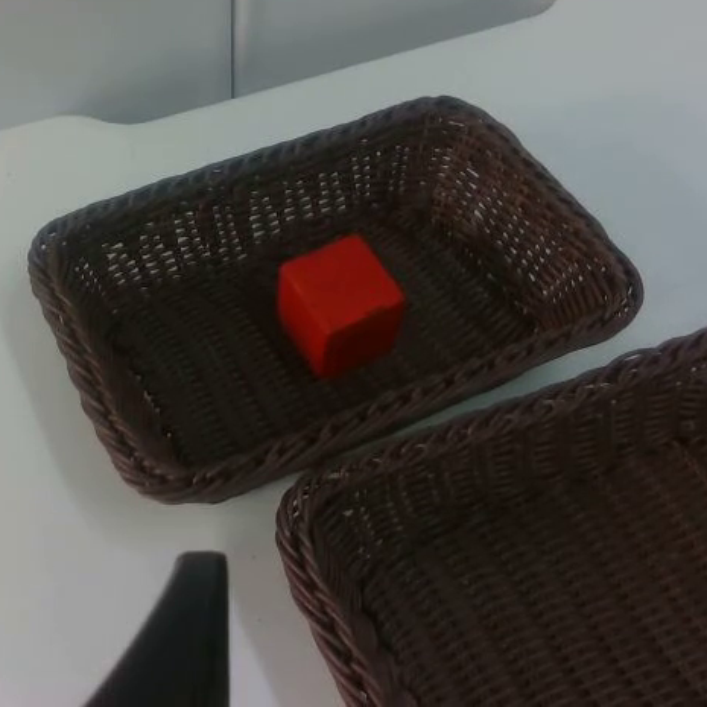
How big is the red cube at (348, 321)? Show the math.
Real size ≈ 6.8 cm
Edge pixels: (314, 251), (368, 360)
Size in pixels = sqrt((368 - 314)^2 + (360 - 251)^2) = 122 px
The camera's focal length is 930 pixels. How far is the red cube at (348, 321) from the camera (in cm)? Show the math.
Depth = focal length * real size / size in pixels = 930 * 6.8 / 122 = 51.8 cm
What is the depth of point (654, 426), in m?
0.487
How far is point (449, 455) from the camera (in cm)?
44.4
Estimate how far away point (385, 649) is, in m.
0.435
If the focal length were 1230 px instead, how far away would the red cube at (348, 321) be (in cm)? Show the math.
Depth = focal length * real size / size in pixels = 1230 * 6.8 / 122 = 68.6 cm
